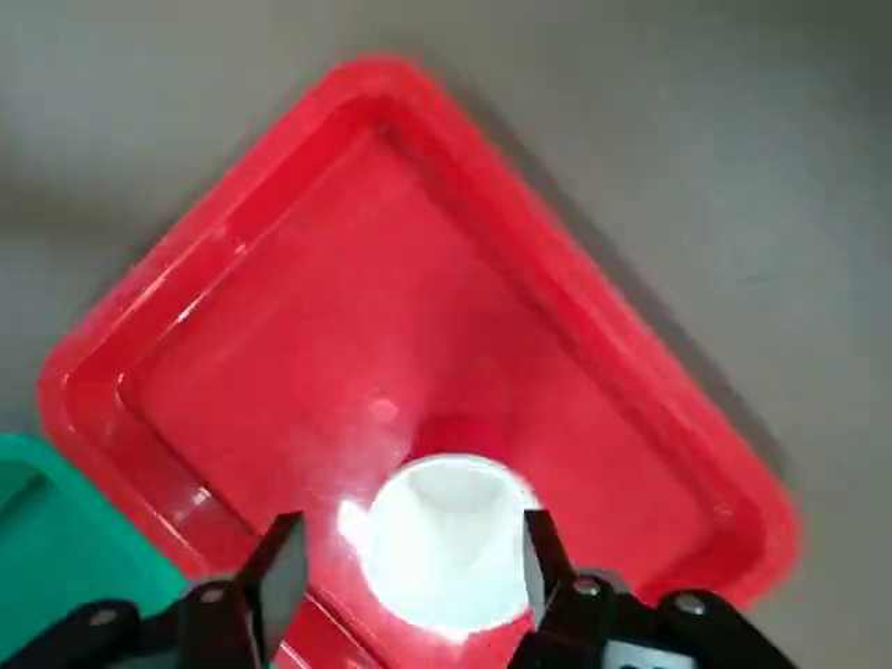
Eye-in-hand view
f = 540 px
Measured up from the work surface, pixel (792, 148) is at 0.0 centimeters.
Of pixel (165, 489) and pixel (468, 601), pixel (165, 489) is lower.
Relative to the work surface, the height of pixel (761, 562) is 4.0 centimeters.
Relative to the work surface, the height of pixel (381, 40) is 0.0 centimeters.
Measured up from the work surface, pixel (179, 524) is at 4.0 centimeters.
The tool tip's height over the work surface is 14.5 centimeters.
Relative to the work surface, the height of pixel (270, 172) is 3.9 centimeters.
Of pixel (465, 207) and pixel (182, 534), pixel (182, 534) is higher.
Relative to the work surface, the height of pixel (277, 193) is 2.6 centimeters.
